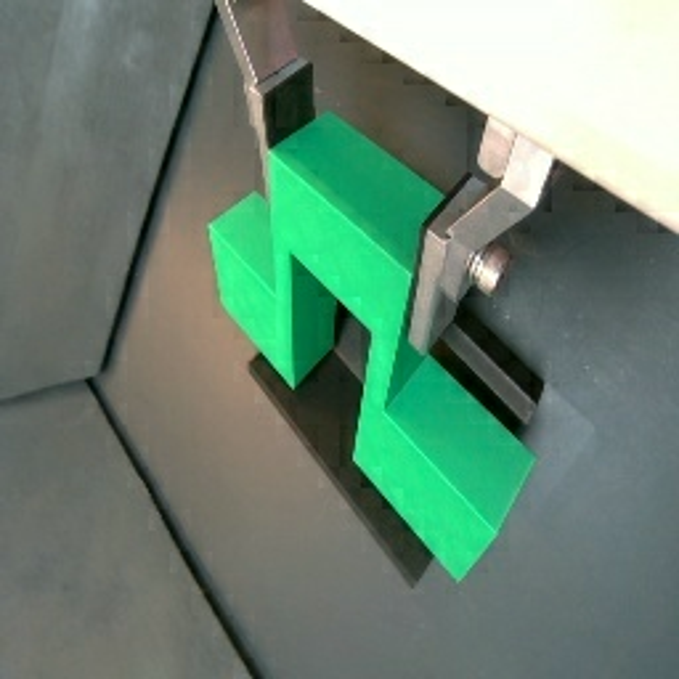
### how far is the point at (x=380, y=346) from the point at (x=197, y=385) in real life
I'd say 200 mm.

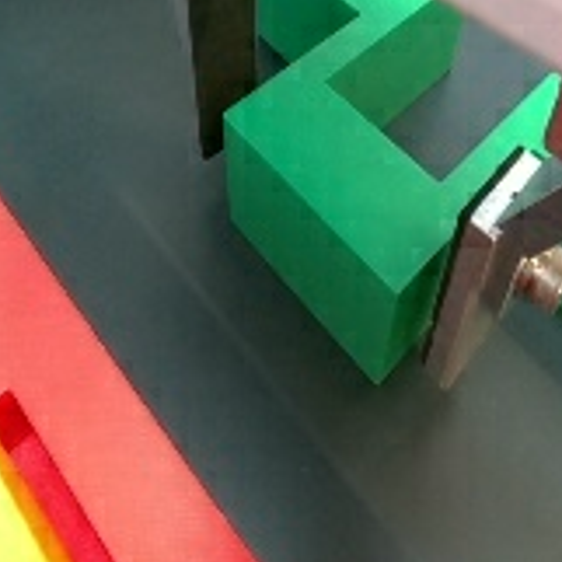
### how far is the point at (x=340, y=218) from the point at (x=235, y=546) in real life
I'd say 74 mm.

